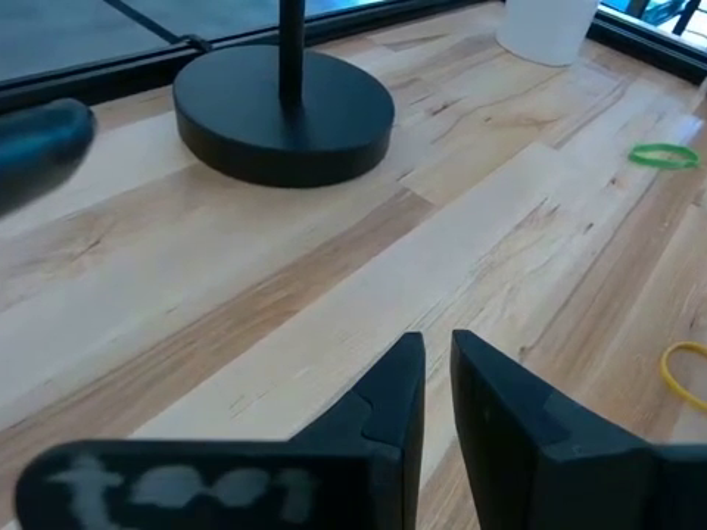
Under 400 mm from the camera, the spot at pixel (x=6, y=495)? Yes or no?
Yes.
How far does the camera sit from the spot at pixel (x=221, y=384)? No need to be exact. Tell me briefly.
Maybe 214 mm.
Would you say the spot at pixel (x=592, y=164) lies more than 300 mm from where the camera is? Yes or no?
Yes.
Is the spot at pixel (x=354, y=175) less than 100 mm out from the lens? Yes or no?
No.
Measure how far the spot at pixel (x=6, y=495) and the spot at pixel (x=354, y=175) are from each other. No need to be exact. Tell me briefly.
That's roughly 239 mm.
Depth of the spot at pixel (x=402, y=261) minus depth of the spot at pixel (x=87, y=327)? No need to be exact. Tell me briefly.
The gap is 53 mm.
